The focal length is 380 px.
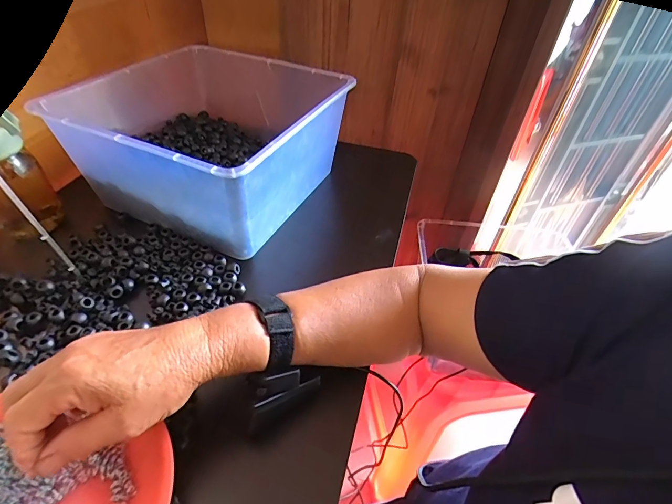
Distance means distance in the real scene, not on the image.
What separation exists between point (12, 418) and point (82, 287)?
210 mm

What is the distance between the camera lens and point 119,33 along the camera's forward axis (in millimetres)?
636

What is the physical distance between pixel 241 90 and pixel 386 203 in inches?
13.76

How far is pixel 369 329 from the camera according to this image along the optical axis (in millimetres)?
330

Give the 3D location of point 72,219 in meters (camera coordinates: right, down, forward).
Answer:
(-0.360, -0.045, 0.513)

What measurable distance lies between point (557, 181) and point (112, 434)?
2.827 feet

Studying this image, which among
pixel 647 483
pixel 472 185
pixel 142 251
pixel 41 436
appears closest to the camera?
pixel 647 483

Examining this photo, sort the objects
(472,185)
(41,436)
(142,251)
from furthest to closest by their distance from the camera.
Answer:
(472,185) > (142,251) > (41,436)

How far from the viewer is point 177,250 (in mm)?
459

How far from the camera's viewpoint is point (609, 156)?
2.578 feet

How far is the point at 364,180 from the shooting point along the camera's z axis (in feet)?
2.46

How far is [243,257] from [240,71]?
33.4 cm

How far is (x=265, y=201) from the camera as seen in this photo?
440 millimetres

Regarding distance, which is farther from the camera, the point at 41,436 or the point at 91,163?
the point at 91,163

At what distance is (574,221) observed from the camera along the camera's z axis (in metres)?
0.91

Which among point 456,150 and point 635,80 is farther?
point 456,150

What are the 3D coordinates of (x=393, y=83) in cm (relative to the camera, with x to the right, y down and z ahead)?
(10.9, -31.9, 71.0)

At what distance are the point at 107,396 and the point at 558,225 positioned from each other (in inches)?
37.76

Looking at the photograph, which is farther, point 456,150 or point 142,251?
point 456,150

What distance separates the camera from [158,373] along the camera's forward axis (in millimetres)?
249

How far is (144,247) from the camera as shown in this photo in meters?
0.46

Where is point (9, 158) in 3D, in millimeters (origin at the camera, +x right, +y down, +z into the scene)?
(-370, -106, 426)

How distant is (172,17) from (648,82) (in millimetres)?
881
